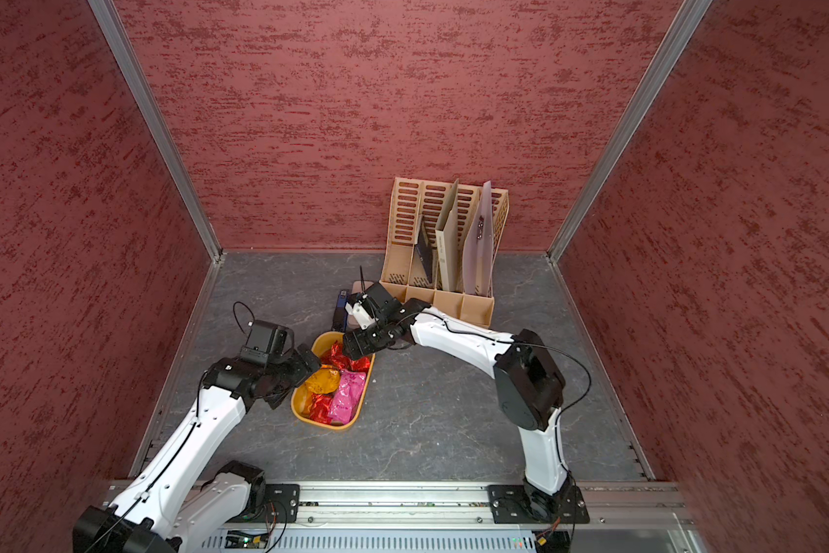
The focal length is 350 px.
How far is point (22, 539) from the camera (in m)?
0.577
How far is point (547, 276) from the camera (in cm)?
120.1
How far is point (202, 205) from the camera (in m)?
1.121
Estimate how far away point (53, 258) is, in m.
0.628
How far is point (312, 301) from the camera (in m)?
1.100
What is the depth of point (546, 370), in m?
0.538
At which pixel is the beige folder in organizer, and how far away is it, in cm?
(446, 229), 86.6 cm
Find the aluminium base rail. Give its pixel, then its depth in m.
(353, 507), 0.768 m
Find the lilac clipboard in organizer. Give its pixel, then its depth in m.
(478, 251), 1.192 m
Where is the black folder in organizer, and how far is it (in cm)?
(426, 251), 103.9 cm
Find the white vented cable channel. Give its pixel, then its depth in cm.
(263, 543), 72.2 cm
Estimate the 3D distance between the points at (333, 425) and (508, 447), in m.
0.419
